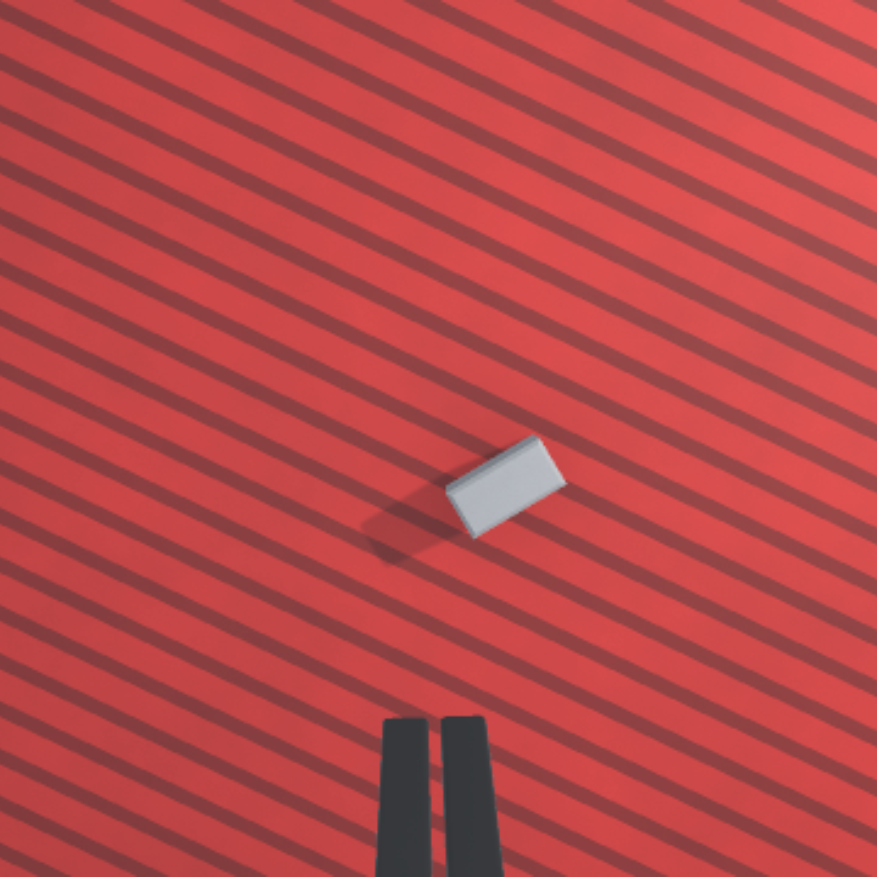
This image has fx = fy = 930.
1. 20 cm forward along the gripper axis — would that still leave it short of pixel (498, 736)? Yes or no?
no
2. Hey, is pixel (563, 278) within 10 cm of your fingertips right now? Yes or no?
no
3. Distance, please: fingertips to pixel (271, 93). Give it in centimeters.
23.3
4. Q: how far are the fingertips from the block at (505, 486)? Give it in centimeters.
13.5
